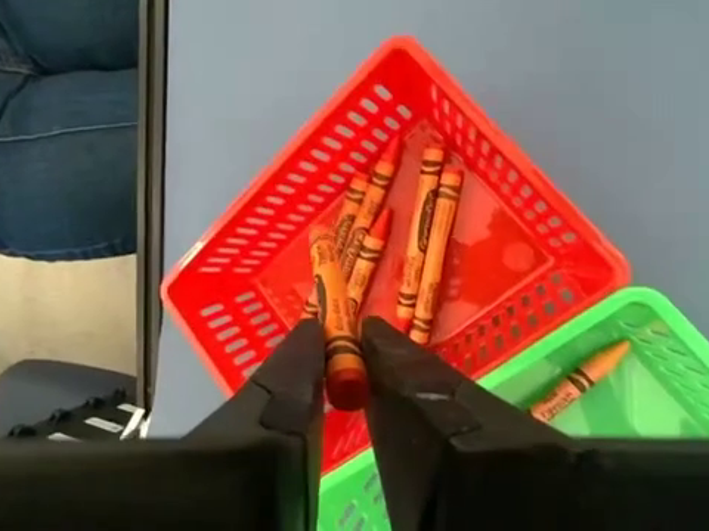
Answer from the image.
[INFO] the red tray at (535, 264) from gripper fingertips: 5.2 inches
[INFO] the orange paper-wrapped crayon at (347, 378) from gripper fingertips: 0.8 inches
[INFO] the green tray at (672, 393) from gripper fingertips: 6.1 inches
